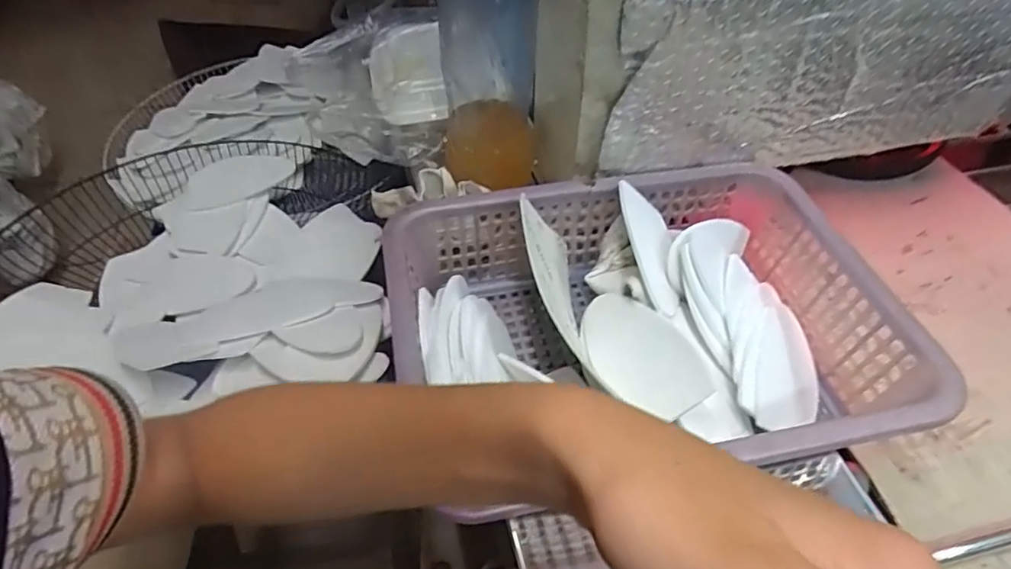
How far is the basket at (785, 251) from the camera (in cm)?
38.7
